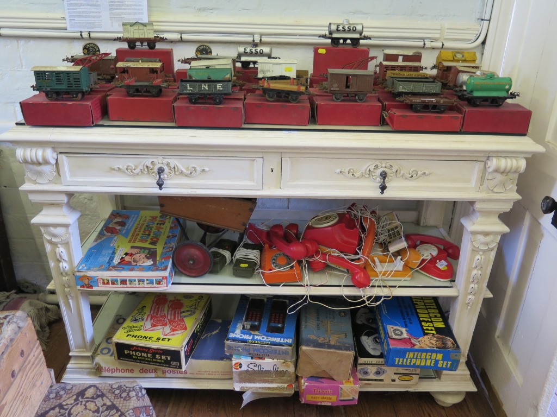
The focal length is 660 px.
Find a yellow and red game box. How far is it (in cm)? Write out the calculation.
Position in the image: (163, 330)
Opposite edges: (115, 355), (210, 303)
Size in the image = sqrt((210 - 115)**2 + (355 - 303)**2) = 108 px
Real size ~ 30.3 cm
Distance from the camera = focal length * real size / size in the image = 660 * 30.3 / 108 = 185.2 cm
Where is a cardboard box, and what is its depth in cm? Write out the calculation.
Position in the image: (194, 368)
Opposite edges: (94, 360), (230, 355)
Size in the image = sqrt((230 - 94)**2 + (360 - 355)**2) = 136 px
Real size ~ 38.5 cm
Distance from the camera = focal length * real size / size in the image = 660 * 38.5 / 136 = 186.8 cm
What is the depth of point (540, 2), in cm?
177.4
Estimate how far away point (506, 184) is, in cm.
164.6
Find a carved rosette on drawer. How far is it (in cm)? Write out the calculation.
Position in the image: (161, 169)
Opposite edges: (112, 168), (209, 170)
Size in the image = sqrt((209 - 112)**2 + (170 - 168)**2) = 97 px
Real size ~ 23.8 cm
Distance from the camera = focal length * real size / size in the image = 660 * 23.8 / 97 = 161.9 cm
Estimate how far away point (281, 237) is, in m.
1.909
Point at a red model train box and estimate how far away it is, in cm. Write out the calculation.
Position in the image: (63, 111)
Opposite edges: (22, 112), (105, 109)
Size in the image = sqrt((105 - 22)**2 + (112 - 109)**2) = 83 px
Real size ~ 20.1 cm
Distance from the camera = focal length * real size / size in the image = 660 * 20.1 / 83 = 159.8 cm
